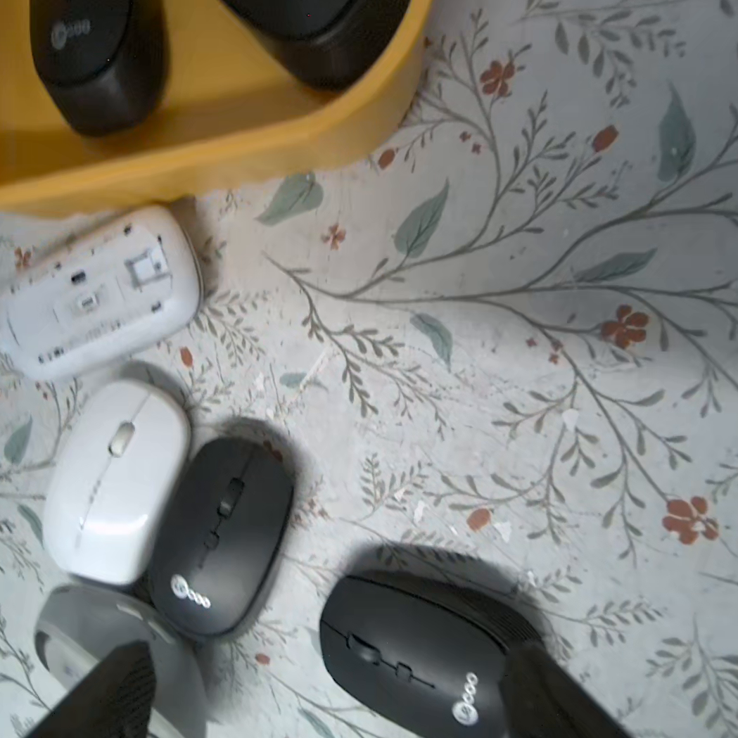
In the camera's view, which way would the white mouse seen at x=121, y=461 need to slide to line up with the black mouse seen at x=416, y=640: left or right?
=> right
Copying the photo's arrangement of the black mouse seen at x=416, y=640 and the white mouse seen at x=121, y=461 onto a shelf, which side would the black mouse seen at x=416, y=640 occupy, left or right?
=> right
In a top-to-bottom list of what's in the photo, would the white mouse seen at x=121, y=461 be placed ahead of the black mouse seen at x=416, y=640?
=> yes
